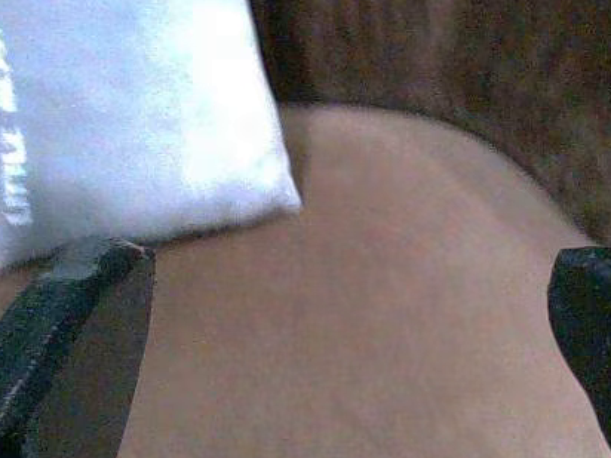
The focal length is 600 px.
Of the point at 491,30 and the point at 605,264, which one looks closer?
the point at 605,264

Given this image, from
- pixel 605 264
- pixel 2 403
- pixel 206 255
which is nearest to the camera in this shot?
pixel 2 403

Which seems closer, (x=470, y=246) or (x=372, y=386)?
(x=372, y=386)

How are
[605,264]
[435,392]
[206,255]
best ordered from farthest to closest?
[206,255] → [435,392] → [605,264]

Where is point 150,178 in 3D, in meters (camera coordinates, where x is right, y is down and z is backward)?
(-0.120, -0.039, -0.462)

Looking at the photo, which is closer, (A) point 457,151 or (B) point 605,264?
(B) point 605,264

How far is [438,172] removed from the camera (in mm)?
557

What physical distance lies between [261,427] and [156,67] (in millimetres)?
269

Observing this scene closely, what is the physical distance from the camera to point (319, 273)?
18.29 inches

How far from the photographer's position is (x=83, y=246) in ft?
0.294

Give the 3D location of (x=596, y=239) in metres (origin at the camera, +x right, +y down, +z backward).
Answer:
(0.250, 0.009, -0.506)

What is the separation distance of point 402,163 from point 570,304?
0.475 meters

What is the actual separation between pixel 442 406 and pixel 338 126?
1.034 ft

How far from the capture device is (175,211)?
0.471 meters

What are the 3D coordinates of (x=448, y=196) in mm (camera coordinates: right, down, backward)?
(128, -29, -532)

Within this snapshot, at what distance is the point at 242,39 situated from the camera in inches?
18.77

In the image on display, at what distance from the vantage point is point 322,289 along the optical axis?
45.4 cm

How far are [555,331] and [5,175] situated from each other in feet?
1.457

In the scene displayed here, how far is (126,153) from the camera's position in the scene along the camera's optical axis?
45.5cm

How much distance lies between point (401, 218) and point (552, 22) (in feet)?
0.665

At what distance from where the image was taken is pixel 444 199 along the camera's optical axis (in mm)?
528

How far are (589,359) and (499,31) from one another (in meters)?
0.497

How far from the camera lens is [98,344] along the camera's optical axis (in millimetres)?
75
